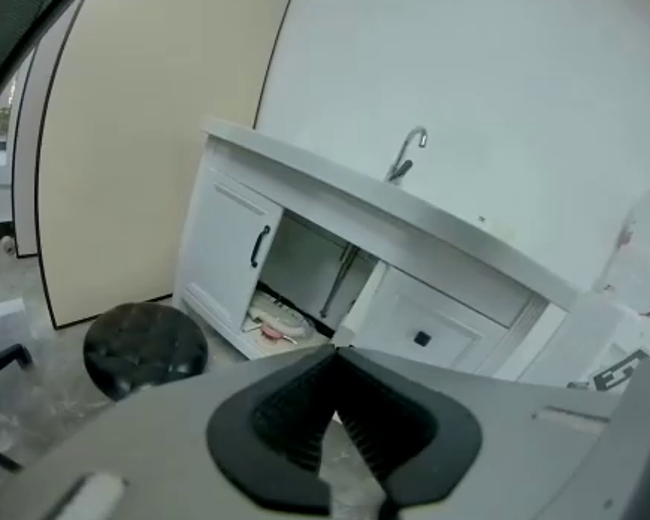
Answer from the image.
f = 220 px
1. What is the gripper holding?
Nothing
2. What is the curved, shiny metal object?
It is a faucet.
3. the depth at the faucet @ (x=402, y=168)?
0.712 m
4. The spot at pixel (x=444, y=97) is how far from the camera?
0.675 m
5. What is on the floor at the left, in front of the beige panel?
It is a round black stool with a tufted seat.
